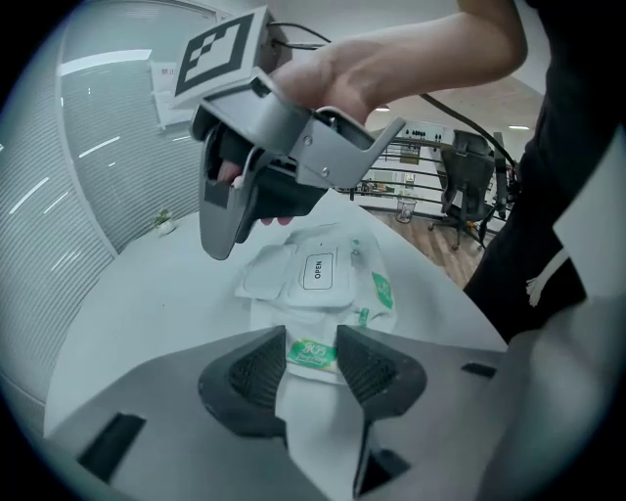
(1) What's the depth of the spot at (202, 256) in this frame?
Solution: roughly 10.1 in
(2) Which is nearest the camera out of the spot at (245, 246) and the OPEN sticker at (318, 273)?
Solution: the OPEN sticker at (318, 273)
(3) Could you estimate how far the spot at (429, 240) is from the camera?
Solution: roughly 59.5 in
